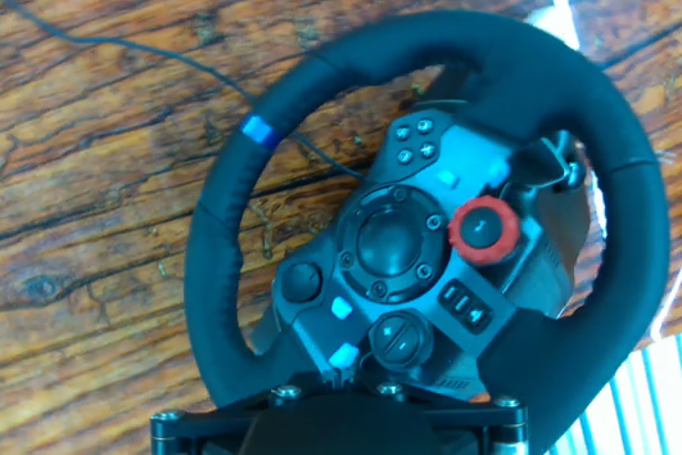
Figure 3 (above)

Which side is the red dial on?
right
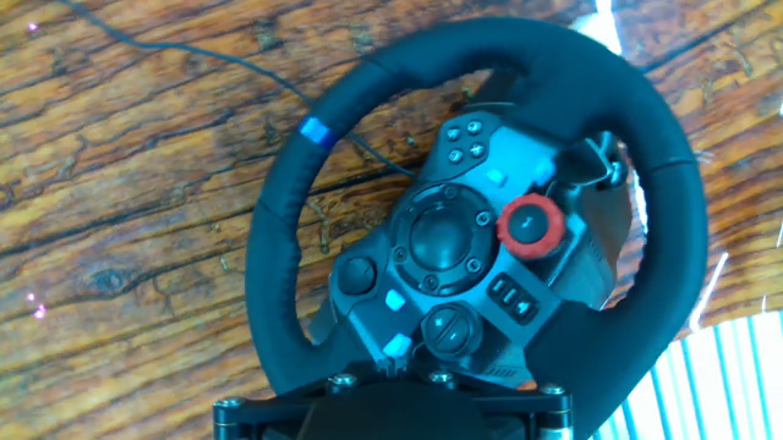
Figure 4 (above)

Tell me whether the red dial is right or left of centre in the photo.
right
